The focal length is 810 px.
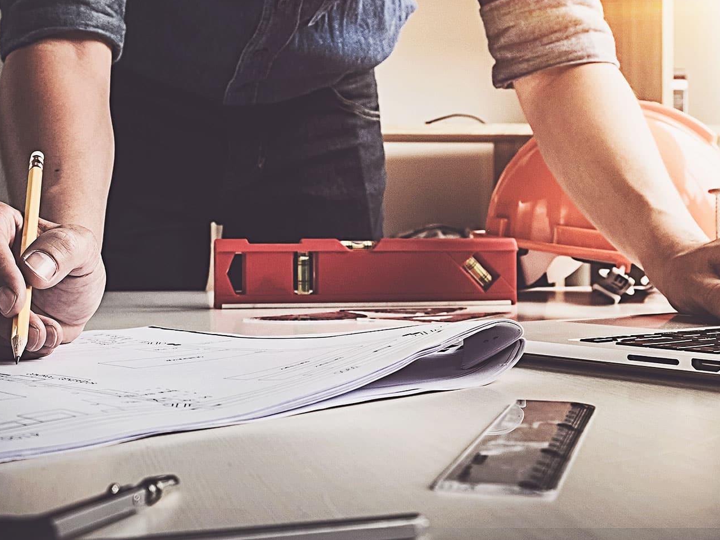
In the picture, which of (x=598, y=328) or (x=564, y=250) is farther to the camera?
(x=564, y=250)

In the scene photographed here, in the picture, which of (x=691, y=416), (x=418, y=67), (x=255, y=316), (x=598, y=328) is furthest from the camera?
(x=418, y=67)

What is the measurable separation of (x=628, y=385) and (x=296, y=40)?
0.74 metres

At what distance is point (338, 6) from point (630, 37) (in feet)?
4.02

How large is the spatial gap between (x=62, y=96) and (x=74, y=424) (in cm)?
49

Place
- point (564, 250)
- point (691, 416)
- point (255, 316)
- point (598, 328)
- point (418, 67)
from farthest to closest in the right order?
1. point (418, 67)
2. point (564, 250)
3. point (255, 316)
4. point (598, 328)
5. point (691, 416)

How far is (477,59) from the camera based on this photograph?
2.06m

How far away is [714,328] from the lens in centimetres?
60

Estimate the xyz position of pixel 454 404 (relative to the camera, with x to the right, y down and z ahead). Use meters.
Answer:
(0.04, 0.06, 0.35)

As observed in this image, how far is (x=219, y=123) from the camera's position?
3.66ft

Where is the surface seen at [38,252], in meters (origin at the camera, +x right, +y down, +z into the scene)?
(-0.19, -0.01, 0.46)

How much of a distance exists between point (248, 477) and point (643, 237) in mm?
649

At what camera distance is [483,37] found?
2048 millimetres

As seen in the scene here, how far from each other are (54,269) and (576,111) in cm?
63

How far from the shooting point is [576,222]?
3.52 ft

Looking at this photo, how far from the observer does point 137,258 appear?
1164 mm

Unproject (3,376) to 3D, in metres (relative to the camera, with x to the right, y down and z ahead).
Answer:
(-0.17, 0.05, 0.39)

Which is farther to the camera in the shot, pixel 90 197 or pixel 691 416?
pixel 90 197

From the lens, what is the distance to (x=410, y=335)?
420mm

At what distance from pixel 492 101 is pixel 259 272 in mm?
1393

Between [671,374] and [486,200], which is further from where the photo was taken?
[486,200]

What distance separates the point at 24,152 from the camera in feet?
2.22

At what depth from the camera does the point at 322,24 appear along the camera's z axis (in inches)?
40.9
